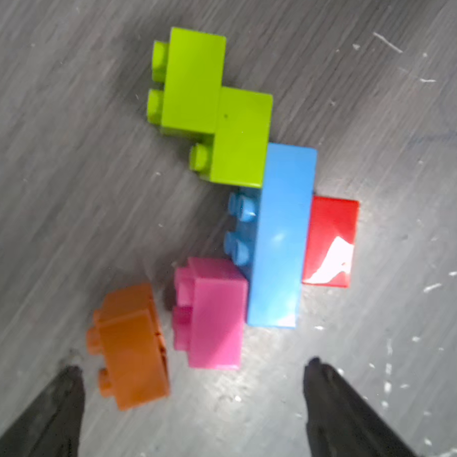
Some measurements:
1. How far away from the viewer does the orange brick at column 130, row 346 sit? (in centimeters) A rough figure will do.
12 cm.
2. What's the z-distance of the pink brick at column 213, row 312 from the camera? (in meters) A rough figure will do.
0.12 m.
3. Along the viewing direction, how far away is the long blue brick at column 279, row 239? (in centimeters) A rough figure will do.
12 cm.
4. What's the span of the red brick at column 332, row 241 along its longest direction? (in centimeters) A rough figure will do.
3 cm.
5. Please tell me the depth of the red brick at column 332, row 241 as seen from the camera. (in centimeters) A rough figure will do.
13 cm.
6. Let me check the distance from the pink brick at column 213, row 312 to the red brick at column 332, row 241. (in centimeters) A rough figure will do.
5 cm.
